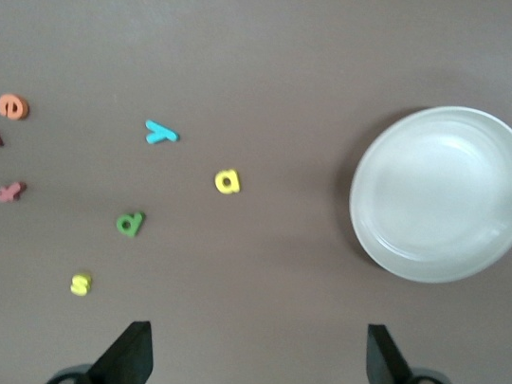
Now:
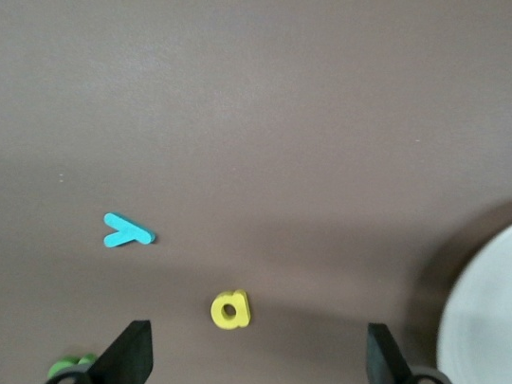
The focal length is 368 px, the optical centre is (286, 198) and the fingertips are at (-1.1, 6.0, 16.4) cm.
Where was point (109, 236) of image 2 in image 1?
[149, 136]
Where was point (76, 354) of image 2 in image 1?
[131, 211]
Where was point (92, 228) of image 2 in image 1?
[137, 131]
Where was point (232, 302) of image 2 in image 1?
[228, 176]
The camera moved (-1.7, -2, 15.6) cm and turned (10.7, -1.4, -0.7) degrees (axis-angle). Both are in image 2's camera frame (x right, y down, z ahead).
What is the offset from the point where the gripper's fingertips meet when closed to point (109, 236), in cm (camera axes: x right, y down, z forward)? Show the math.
Same point in image 1: (149, 136)
Lens distortion: small
With the camera's turn undone = (149, 136) rotated by (-10.7, 1.4, 0.7) degrees = (161, 204)
Shift in x = 161 - 109 = 52 px
Pixels from centre = 161 - 286 = -125 px
Depth = (focal length × move right - pixels from centre × move ahead) / shift = (368 × (-1.7) - (-125) × 15.6) / 52 = (-625.6 - (-1950)) / 52 = 1324.4 / 52 = 25.5 cm
Right of the camera = (x - centre x) × depth / focal length = (109 - 286) × 25.5 / 368 = -12.3 cm
Down from the camera = (y - centre y) × depth / focal length = (236 - 198) × 25.5 / 368 = 2.6 cm
Offset = (right, down, depth) - fingertips = (-12.3, 2.6, 25.5) - (-1.1, 6.0, 16.4) = (-11.2, -3.4, 9.1) cm
Is that point where the fingertips would close? no
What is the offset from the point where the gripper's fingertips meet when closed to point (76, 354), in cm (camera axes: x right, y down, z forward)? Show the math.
Same point in image 1: (131, 211)
Lens distortion: small
With the camera's turn undone = (131, 211) rotated by (-10.7, 1.4, 0.7) degrees = (137, 279)
Shift in y = 279 - 354 = -75 px
Pixels from centre = 279 - 198 = 81 px
Depth = (focal length × move down - pixels from centre × move ahead) / shift = (368 × (-2) - 81 × 15.6) / (-75) = (-736 - 1263.6) / (-75) = -1999.6 / (-75) = 26.7 cm
Right of the camera ≈ -15.5 cm
Down from the camera ≈ 11.4 cm
Offset = (right, down, depth) - fingertips = (-15.5, 11.4, 26.7) - (-1.1, 6.0, 16.4) = (-14.4, 5.4, 10.3) cm
Is that point where the fingertips would close? no
